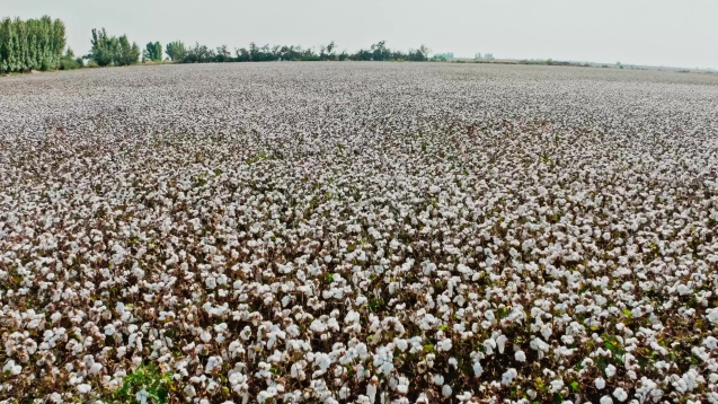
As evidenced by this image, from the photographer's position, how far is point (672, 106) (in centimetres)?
2846

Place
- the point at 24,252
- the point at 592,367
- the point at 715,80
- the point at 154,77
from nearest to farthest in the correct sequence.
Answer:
the point at 592,367, the point at 24,252, the point at 154,77, the point at 715,80

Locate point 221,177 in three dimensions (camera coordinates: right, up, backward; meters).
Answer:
(-3.37, 0.59, -12.94)

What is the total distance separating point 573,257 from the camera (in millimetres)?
7481

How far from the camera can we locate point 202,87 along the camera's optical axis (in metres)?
37.9

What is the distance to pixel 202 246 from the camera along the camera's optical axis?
8.63 meters

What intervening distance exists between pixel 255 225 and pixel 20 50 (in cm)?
6526

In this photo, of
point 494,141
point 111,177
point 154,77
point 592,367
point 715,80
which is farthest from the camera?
point 715,80

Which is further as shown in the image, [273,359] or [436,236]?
[436,236]

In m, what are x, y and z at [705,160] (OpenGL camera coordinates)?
(9.47, 1.13, -14.28)

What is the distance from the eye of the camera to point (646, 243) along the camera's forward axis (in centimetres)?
823

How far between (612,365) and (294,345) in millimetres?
3082

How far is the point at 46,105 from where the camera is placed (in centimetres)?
2815

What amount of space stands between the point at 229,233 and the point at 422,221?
3.44 m

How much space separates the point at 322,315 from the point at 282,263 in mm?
1970

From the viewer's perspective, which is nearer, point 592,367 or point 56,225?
point 592,367

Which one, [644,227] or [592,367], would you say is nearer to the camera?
[592,367]

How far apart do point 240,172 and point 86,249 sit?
5.52 m

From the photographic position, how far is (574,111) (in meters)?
25.2

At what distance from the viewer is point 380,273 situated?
7.51 m

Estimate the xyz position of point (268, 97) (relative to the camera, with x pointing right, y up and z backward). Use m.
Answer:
(-5.37, 6.22, -31.44)

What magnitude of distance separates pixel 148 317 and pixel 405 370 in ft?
10.4

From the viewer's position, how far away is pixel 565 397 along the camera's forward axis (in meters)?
4.92
